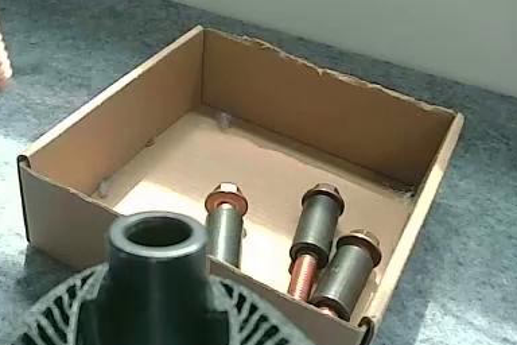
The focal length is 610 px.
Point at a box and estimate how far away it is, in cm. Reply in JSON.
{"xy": [221, 109], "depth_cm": 37.1}
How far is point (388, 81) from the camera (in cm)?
42.6
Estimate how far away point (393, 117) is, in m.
0.32
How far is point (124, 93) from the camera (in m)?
0.30
